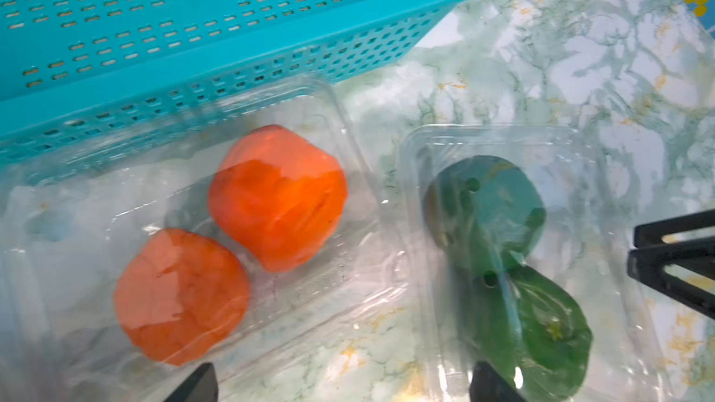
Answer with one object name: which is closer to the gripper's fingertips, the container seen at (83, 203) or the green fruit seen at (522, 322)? the green fruit
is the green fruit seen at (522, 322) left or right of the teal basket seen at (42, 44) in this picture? right
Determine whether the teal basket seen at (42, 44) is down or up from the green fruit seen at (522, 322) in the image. up
